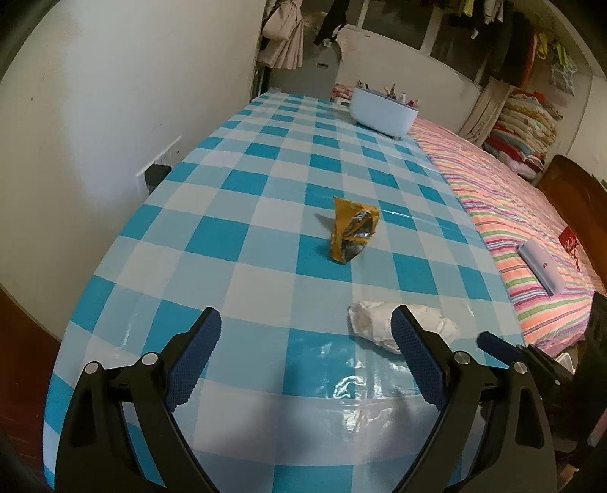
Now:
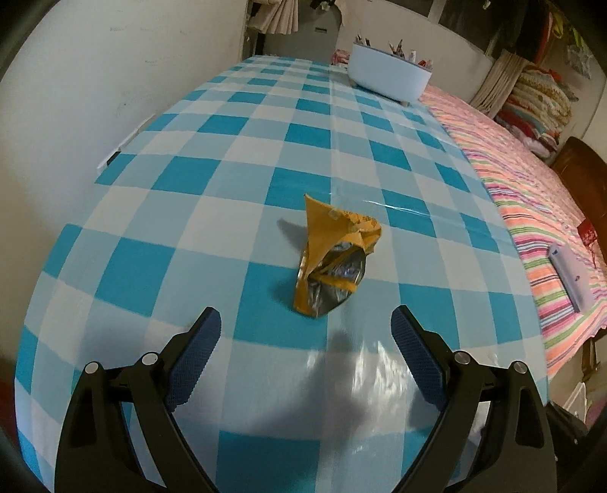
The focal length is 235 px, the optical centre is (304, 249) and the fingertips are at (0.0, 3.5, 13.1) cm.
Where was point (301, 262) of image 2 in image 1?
[332, 236]
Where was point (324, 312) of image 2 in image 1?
[348, 260]
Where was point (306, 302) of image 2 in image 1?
[339, 254]
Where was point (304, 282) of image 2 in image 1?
[336, 244]
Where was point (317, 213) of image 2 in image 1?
[342, 206]
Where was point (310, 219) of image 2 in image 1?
[337, 209]
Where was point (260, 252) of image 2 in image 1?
[306, 229]
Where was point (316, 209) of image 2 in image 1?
[341, 204]
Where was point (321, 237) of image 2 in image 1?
[344, 219]
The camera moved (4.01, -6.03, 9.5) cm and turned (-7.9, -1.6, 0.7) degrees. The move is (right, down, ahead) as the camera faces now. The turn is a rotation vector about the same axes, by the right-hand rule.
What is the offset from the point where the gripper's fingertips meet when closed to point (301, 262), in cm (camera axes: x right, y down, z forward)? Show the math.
Same point in image 1: (332, 236)
Lens distortion: small
With the camera's turn undone = (332, 236) rotated by (7.9, 1.6, -0.7) degrees = (339, 203)
Shift in y = 203 − 262 = -59 px
Pixels from centre = 203 − 249 = -46 px
Depth = (focal length × move down − pixels from centre × move ahead) / shift = (235 × (-6.03) − (-46) × 9.5) / (-59) = (-1417.05 − (-437)) / (-59) = -980.05 / (-59) = 16.6 cm
Right of the camera = (x − centre x) × depth / focal length = (301 − 304) × 16.6 / 235 = -0.2 cm
Down from the camera = (y − centre y) × depth / focal length = (262 − 249) × 16.6 / 235 = 0.9 cm
From the fingertips = (right, down, depth) − fingertips = (-0.2, 0.9, 16.6) − (0.0, 3.5, 13.1) = (-0.2, -2.6, 3.5) cm
Between the fingers? no
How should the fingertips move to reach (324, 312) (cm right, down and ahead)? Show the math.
Same point in image 1: (348, 260)
Lens distortion: small
With the camera's turn undone = (348, 260) rotated by (7.9, 1.6, -0.7) degrees = (355, 227)
Shift in y = 227 − 312 = -85 px
Pixels from centre = 227 − 249 = -22 px
Depth = (focal length × move down − pixels from centre × move ahead) / shift = (235 × (-6.03) − (-22) × 9.5) / (-85) = (-1417.05 − (-209)) / (-85) = -1208.05 / (-85) = 14.2 cm
Right of the camera = (x − centre x) × depth / focal length = (324 − 304) × 14.2 / 235 = 1.2 cm
Down from the camera = (y − centre y) × depth / focal length = (312 − 249) × 14.2 / 235 = 3.8 cm
From the fingertips = (right, down, depth) − fingertips = (1.2, 3.8, 14.2) − (0.0, 3.5, 13.1) = (1.2, 0.3, 1.1) cm
Between the fingers? maybe
